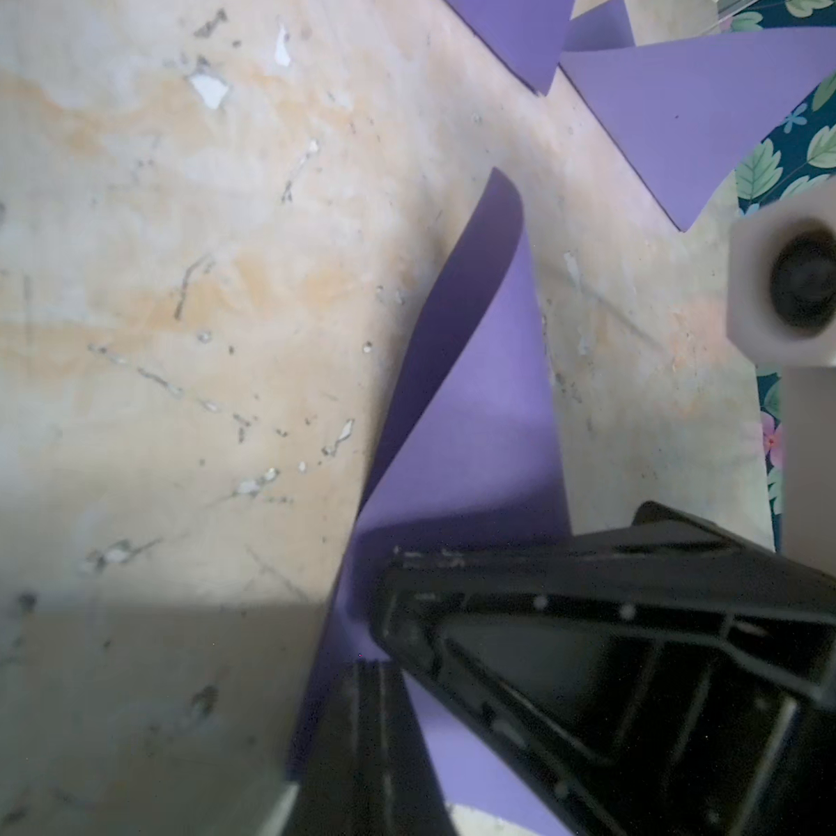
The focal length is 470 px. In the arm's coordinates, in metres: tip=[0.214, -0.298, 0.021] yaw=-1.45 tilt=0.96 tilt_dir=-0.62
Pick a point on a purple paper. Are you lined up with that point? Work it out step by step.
Purple paper: at (464, 485)
Where the gripper would land, going straight down: (343, 671)
Offset right in the picture ~ 0.024 m
Offset up in the picture ~ 0.038 m
Picture right, in the arm's axes = (cos(yaw), sin(yaw)) = (cos(-1.45), sin(-1.45)) = (0.121, -0.993)
Picture up, in the arm's axes = (-sin(yaw), cos(yaw)) = (0.993, 0.121)
Move = offset right * picture right + offset up * picture up = 0.024 * (0.121, -0.993) + 0.038 * (0.993, 0.121) = (0.041, -0.019) m
New position = tip + move = (0.214, -0.298) + (0.041, -0.019) = (0.255, -0.317) m
Length of the move = sqrt(0.041**2 + (-0.019)**2) = 0.045 m
Lined up (within 0.02 m)? 0.045 >= 0.02, so no
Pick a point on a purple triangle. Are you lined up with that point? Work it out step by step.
Purple triangle: at (529, 39)
Where the gripper would land, going straight down: (343, 671)
Offset right in the picture ~ 0.073 m
Offset up in the picture ~ 0.195 m
Picture right, in the arm's axes = (cos(yaw), sin(yaw)) = (cos(-1.45), sin(-1.45)) = (0.121, -0.993)
Picture up, in the arm's axes = (-sin(yaw), cos(yaw)) = (0.993, 0.121)
Move = offset right * picture right + offset up * picture up = 0.073 * (0.121, -0.993) + 0.195 * (0.993, 0.121) = (0.202, -0.049) m
New position = tip + move = (0.214, -0.298) + (0.202, -0.049) = (0.416, -0.347) m
Length of the move = sqrt(0.202**2 + (-0.049)**2) = 0.208 m
Lined up (within 0.02 m)? 0.208 >= 0.02, so no
